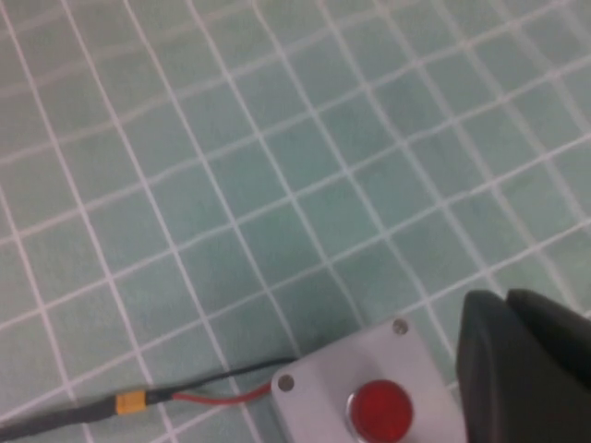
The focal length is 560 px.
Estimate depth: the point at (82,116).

~362 millimetres.

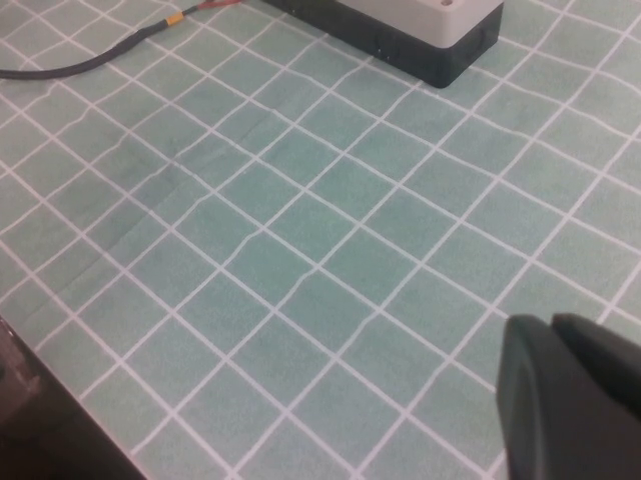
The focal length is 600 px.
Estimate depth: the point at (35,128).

~470 millimetres.

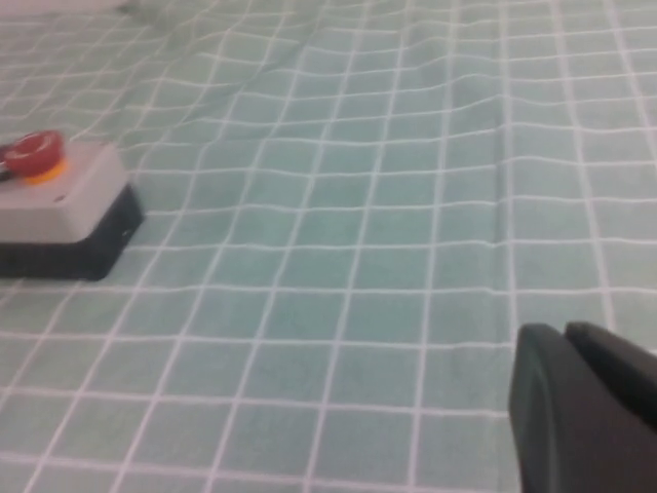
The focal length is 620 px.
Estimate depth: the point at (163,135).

~546 millimetres.

